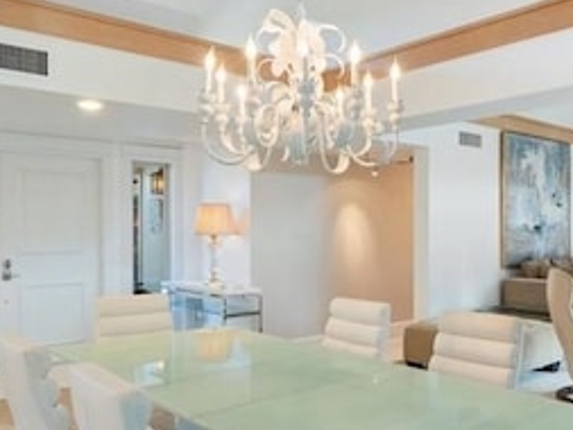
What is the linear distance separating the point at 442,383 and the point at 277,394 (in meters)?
0.63

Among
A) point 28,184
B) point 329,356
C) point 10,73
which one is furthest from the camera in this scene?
point 28,184

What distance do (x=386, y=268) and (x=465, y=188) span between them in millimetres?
1547

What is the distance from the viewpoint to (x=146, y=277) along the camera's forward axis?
6202mm

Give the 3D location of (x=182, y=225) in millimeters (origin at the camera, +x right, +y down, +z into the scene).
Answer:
(-963, 116, 6030)

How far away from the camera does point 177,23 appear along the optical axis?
4500 millimetres

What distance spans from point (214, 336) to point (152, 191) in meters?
3.04

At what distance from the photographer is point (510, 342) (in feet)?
7.52

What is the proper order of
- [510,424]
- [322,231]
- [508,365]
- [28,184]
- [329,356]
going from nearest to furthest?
[510,424] → [508,365] → [329,356] → [28,184] → [322,231]

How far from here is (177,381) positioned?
7.73 feet

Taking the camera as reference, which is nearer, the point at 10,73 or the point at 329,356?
the point at 329,356

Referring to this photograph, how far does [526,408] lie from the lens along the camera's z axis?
1.82m

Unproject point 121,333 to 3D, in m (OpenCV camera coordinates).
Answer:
(-0.92, 0.70, 3.59)

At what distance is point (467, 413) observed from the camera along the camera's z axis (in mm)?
1807

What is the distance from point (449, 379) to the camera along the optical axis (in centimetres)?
221

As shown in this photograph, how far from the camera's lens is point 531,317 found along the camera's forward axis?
5580 millimetres

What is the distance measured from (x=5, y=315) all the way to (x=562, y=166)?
20.8ft

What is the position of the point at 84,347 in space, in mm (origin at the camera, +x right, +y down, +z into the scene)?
(-999, 691, 3189)

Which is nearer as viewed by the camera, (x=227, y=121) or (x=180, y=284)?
(x=227, y=121)

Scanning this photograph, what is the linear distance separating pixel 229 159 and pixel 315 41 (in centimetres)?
65

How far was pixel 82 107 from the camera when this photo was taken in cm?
407

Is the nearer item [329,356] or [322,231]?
[329,356]

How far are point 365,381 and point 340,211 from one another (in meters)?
5.11
